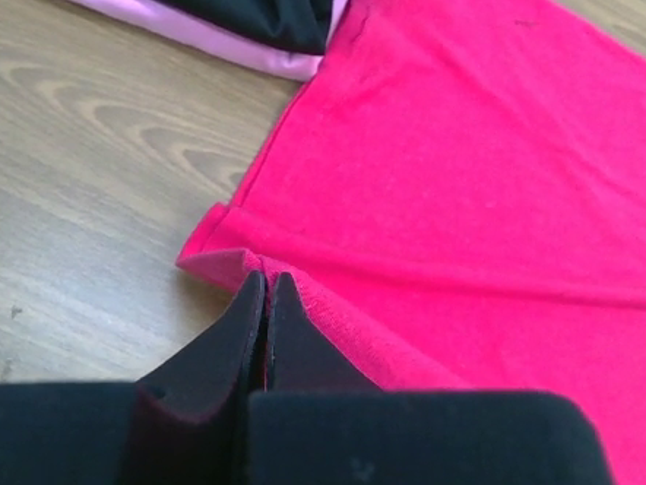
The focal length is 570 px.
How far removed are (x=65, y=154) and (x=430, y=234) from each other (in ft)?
0.65

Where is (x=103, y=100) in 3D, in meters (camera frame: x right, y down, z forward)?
(-0.113, -0.073, 0.286)

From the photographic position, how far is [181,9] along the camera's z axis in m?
0.28

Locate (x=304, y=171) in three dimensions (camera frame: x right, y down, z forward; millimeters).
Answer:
(-10, -39, 310)

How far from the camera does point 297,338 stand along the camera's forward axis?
9.9 centimetres

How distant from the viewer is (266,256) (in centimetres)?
28.8

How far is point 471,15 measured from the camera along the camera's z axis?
372 mm

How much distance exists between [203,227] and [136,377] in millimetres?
78

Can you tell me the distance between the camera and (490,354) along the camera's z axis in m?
0.32

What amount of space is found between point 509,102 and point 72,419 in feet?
1.21

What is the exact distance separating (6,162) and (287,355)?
234 mm

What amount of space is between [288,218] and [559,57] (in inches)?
8.93

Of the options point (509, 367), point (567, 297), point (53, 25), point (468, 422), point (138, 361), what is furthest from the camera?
point (567, 297)

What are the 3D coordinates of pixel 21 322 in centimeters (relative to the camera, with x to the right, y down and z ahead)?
(-13.5, 3.6, 25.1)

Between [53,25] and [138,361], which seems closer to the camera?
[138,361]

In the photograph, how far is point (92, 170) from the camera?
27.6 cm

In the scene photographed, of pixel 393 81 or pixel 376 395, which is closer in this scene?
pixel 376 395

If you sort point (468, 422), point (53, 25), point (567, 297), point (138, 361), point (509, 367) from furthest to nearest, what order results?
1. point (567, 297)
2. point (509, 367)
3. point (53, 25)
4. point (138, 361)
5. point (468, 422)

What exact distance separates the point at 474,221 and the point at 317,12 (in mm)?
146

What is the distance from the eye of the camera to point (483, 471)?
0.03 m

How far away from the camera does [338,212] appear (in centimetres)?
31.0

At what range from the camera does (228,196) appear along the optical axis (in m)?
0.29

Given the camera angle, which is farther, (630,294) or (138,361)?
(630,294)
